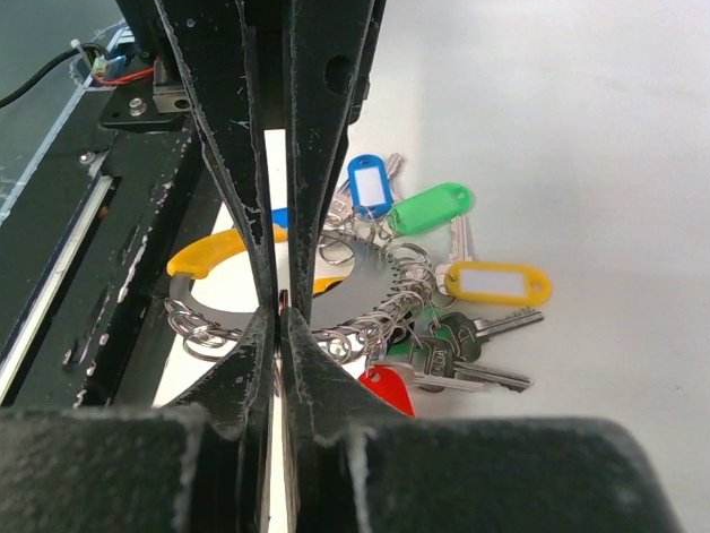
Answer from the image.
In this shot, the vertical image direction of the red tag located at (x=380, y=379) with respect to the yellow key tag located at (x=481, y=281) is down.
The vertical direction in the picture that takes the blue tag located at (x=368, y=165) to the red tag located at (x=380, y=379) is down.
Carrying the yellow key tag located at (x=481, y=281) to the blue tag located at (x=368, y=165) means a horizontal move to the left in the frame.
